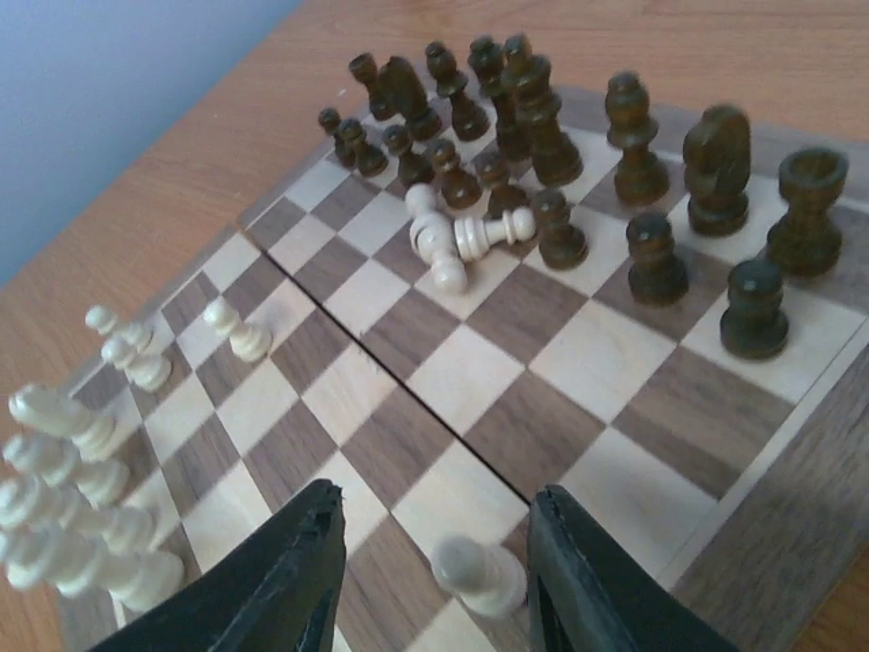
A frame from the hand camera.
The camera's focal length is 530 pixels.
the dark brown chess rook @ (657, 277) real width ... 1.3 cm
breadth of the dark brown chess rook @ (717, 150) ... 1.6 cm
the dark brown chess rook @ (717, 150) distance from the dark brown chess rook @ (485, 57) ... 9.0 cm
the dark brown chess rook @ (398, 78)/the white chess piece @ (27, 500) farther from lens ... the dark brown chess rook
